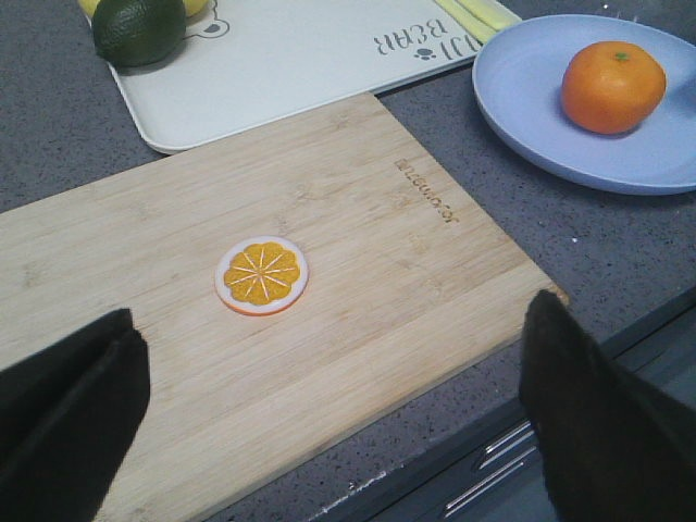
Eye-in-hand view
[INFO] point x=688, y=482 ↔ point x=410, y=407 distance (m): 0.239
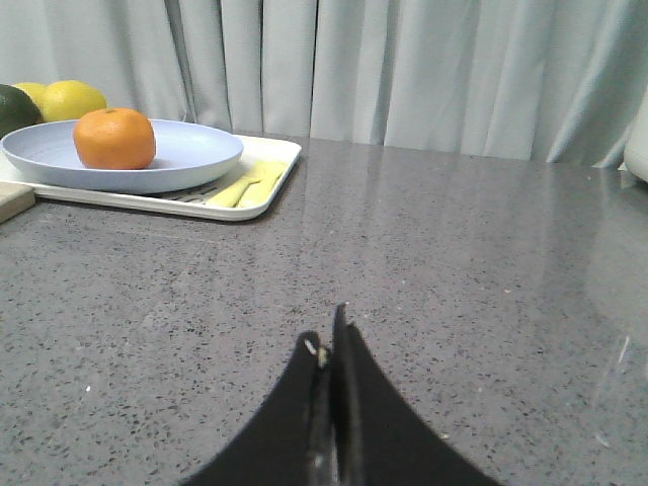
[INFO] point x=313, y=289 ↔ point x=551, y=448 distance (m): 0.162
